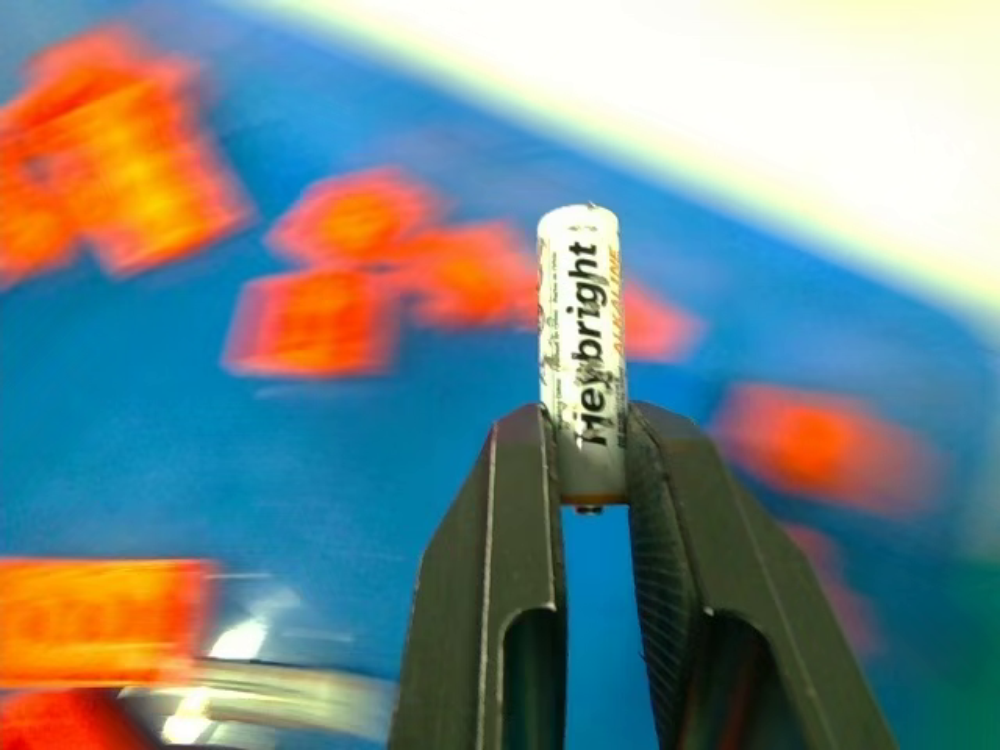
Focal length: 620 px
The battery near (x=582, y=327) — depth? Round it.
That's 0.10 m.

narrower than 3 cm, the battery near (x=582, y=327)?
Yep

